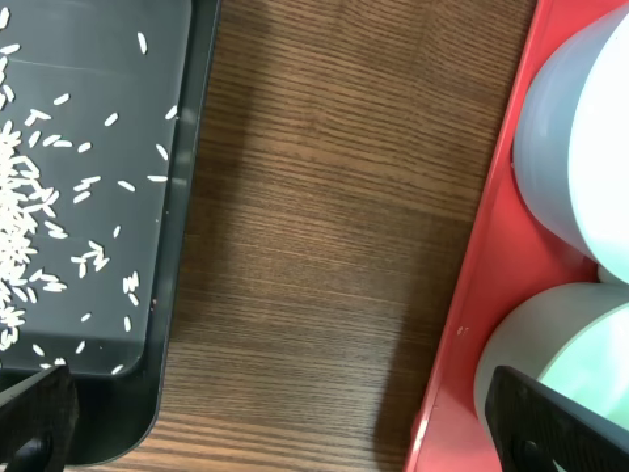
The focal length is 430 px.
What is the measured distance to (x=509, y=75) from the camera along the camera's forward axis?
0.629 ft

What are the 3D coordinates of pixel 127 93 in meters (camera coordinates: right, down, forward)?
(-0.069, -0.053, 0.152)

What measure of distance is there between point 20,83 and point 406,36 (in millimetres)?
148

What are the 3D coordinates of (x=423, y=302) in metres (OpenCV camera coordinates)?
(0.052, 0.032, 0.210)

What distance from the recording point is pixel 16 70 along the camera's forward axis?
0.141m

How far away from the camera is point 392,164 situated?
0.618 feet

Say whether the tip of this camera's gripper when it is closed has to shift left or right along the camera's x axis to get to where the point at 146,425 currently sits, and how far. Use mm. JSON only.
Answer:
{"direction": "left", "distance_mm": 53}

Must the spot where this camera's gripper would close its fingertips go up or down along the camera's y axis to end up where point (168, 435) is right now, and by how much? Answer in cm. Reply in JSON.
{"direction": "down", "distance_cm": 5.9}

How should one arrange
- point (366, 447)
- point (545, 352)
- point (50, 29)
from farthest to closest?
point (366, 447)
point (545, 352)
point (50, 29)

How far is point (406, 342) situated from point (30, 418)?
0.170 meters

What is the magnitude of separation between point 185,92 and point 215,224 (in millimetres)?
53

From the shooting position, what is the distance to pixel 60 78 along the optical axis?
0.146 meters

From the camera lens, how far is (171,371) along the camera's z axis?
0.186 metres

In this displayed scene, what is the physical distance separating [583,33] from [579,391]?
0.571 ft

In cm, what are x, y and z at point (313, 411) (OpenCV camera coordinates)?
(-0.1, 8.6, 20.9)

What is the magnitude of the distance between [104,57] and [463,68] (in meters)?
0.144

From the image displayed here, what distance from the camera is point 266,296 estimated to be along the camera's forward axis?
0.189 m

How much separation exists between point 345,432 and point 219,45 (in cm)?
18.9

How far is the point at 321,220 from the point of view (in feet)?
0.612

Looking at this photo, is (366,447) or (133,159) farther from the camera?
(366,447)

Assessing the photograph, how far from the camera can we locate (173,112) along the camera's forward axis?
158 mm

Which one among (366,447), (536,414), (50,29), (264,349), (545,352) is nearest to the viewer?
(536,414)

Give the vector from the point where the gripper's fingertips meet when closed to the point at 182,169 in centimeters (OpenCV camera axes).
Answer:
(-4.3, -6.0, 6.6)

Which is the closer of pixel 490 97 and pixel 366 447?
pixel 490 97

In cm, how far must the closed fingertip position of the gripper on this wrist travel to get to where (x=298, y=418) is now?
12.6

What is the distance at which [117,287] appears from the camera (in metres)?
0.168

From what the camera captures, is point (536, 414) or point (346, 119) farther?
point (346, 119)
